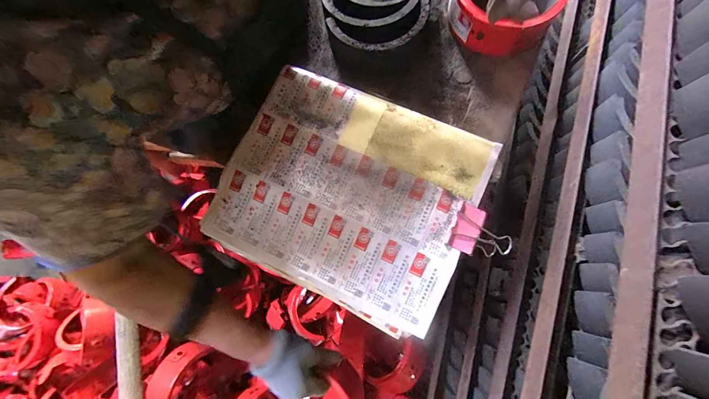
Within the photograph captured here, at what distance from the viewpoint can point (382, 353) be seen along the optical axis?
63.1cm

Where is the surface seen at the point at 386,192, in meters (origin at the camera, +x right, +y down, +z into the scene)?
(0.035, -0.008, 0.336)

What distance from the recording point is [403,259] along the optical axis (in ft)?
1.060

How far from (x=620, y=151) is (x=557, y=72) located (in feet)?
0.755

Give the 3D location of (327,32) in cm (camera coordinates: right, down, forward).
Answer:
(-3.7, -22.8, 41.5)

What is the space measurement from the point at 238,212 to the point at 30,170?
0.582 ft

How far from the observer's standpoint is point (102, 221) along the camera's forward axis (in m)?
0.260

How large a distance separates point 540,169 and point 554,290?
20.0cm

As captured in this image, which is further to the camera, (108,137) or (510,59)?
(510,59)

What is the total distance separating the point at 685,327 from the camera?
0.804 ft

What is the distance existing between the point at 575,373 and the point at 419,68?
389 mm

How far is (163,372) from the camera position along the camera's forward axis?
53.0cm

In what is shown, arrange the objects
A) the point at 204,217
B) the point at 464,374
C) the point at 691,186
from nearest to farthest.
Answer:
the point at 691,186 < the point at 204,217 < the point at 464,374

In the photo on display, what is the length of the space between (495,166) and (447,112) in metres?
0.093

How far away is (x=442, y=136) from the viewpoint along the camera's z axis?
0.344m

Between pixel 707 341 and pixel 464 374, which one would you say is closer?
pixel 707 341

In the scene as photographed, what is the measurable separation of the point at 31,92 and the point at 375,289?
0.303 meters

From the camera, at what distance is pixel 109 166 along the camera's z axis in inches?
8.95

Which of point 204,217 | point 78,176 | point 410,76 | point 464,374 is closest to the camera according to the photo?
point 78,176

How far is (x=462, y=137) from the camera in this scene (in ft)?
1.134

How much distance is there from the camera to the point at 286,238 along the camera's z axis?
34.2 cm

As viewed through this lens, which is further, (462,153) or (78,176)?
(462,153)

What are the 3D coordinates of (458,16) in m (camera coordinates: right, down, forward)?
(0.128, -0.224, 0.371)
